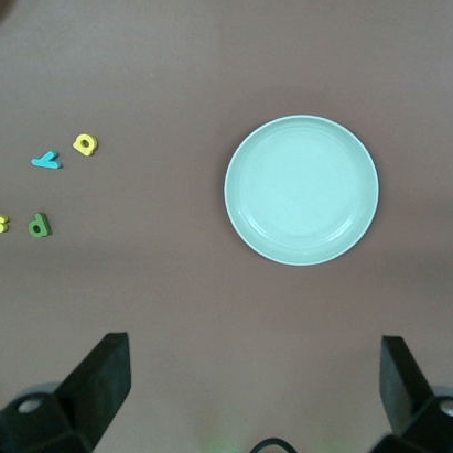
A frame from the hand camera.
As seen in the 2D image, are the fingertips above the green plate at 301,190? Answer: No.
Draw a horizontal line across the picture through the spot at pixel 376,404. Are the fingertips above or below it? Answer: In the picture, the fingertips are above the spot at pixel 376,404.
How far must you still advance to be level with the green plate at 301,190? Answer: 41.0 cm along the approach axis.
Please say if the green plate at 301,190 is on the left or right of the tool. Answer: Going by the photo, right.
